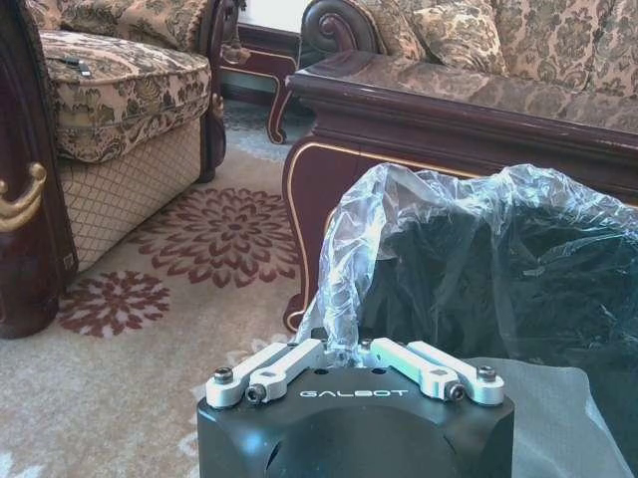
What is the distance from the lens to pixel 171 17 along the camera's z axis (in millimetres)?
1037
